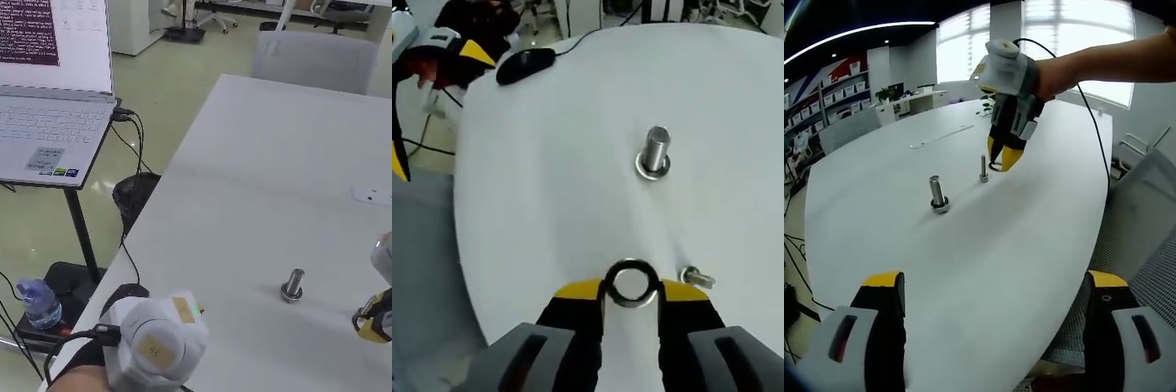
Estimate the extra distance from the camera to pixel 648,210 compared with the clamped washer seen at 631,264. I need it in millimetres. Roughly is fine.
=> 66
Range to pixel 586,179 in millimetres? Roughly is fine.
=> 211
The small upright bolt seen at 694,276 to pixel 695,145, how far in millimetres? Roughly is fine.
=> 146
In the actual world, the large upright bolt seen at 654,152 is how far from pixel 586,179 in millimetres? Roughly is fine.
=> 83
